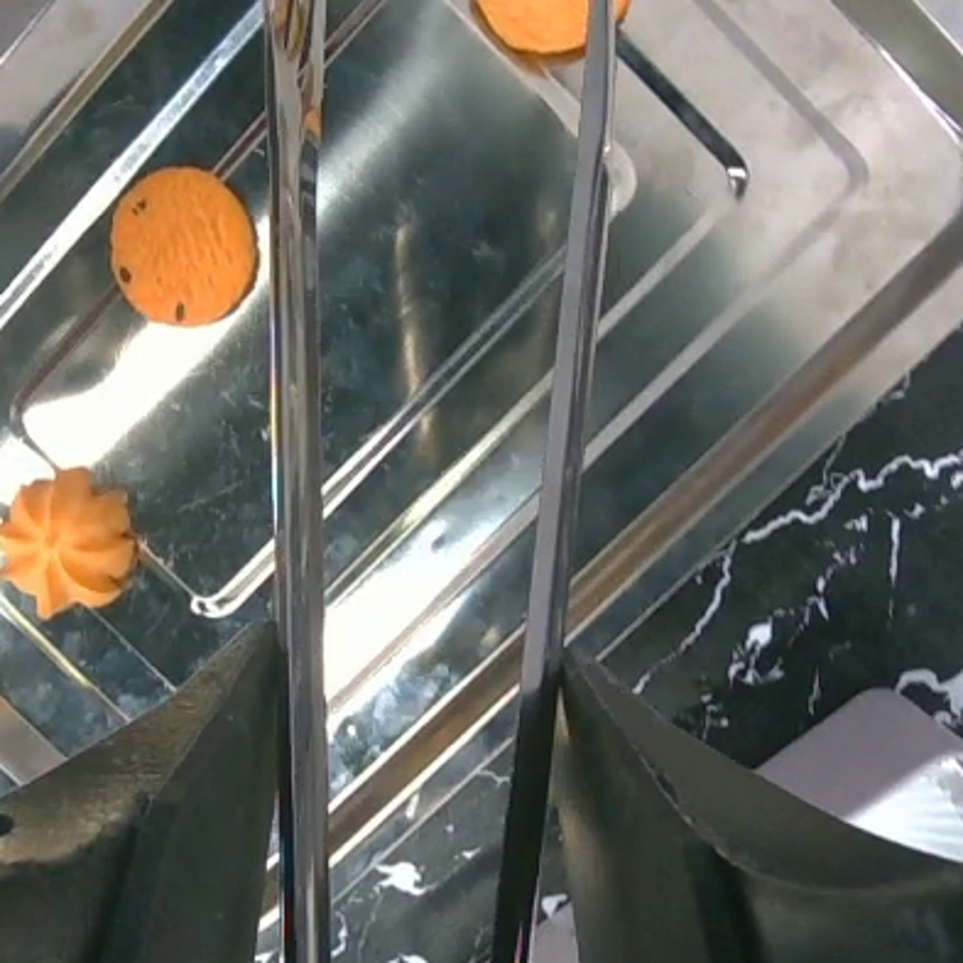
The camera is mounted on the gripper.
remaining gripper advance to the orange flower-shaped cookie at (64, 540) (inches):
3.8
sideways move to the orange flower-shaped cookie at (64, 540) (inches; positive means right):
-4.1
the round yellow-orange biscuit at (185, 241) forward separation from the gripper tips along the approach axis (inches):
6.0
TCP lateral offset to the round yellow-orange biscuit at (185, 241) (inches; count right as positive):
-2.6
